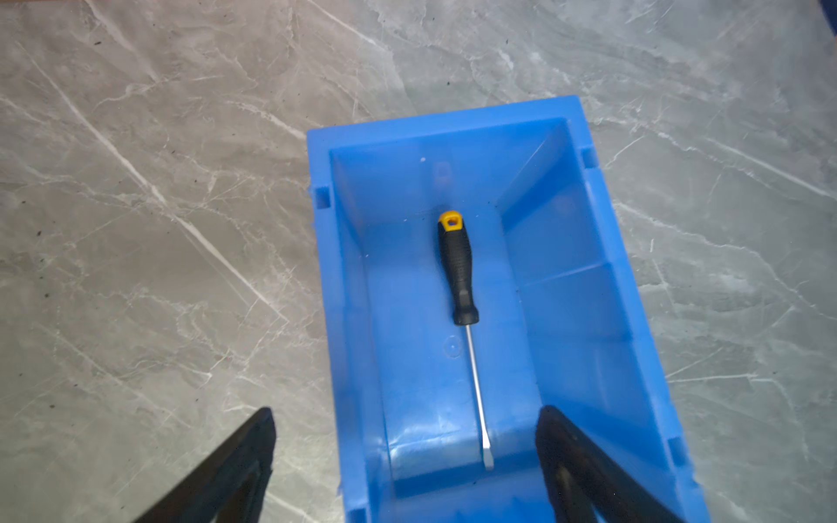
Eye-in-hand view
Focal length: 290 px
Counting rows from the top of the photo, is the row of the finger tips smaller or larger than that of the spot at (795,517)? smaller
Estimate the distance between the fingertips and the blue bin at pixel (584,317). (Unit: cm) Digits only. 13.0
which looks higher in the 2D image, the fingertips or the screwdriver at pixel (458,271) the screwdriver at pixel (458,271)
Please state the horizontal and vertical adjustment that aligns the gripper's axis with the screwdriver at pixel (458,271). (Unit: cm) right: 4.1; down: 2.7
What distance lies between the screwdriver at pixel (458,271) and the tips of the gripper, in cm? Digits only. 15.0
